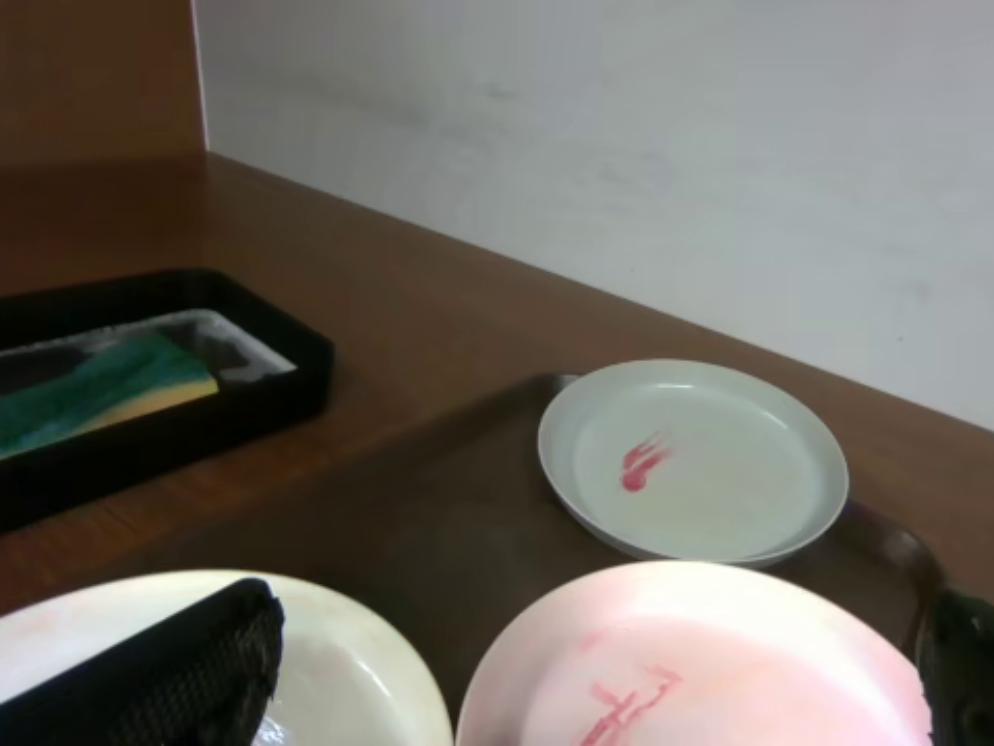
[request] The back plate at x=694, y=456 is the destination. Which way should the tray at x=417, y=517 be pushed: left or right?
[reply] Right.
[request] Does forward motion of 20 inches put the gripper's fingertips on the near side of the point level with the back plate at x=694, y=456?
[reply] No.
